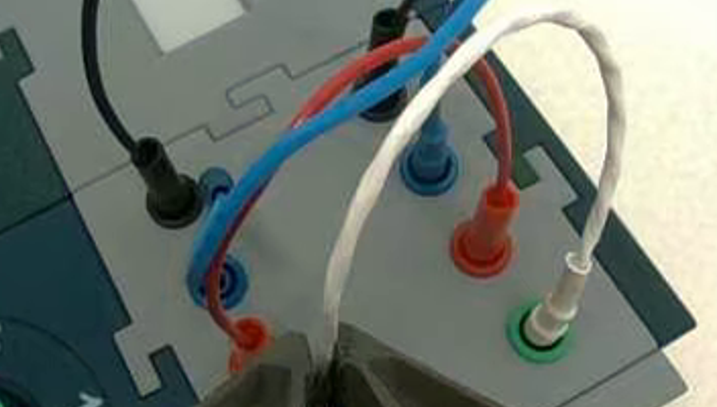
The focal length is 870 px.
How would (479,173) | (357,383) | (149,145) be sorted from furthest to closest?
1. (479,173)
2. (149,145)
3. (357,383)

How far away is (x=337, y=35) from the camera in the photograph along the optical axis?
0.222 meters

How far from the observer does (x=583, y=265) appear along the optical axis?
0.167m

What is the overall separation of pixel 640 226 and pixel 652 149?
1.15 inches

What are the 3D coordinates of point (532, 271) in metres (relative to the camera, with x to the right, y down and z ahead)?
(0.038, 0.015, 0.199)

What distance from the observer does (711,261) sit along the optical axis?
29.4 centimetres

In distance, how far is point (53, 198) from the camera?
0.672 feet

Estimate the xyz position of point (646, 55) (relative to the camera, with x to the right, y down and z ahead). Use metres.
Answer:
(0.102, -0.053, 0.322)

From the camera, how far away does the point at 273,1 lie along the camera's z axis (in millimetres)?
226

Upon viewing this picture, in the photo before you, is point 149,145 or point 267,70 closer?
point 149,145

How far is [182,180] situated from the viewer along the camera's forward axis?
0.198m

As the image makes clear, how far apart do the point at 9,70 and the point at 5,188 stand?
34mm

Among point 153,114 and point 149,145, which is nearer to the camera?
point 149,145

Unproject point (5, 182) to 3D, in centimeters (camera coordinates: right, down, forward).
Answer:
(-8.7, -0.5, 20.6)

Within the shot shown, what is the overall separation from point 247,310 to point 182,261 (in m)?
0.020

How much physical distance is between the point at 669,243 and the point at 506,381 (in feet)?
0.425

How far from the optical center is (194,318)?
7.64 inches

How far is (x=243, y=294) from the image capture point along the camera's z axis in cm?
19.5

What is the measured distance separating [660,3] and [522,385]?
0.642 ft

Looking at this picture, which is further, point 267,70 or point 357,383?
point 267,70

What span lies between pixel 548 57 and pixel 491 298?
0.492 feet

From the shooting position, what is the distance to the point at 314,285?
0.197m

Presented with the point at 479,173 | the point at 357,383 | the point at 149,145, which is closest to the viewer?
the point at 357,383
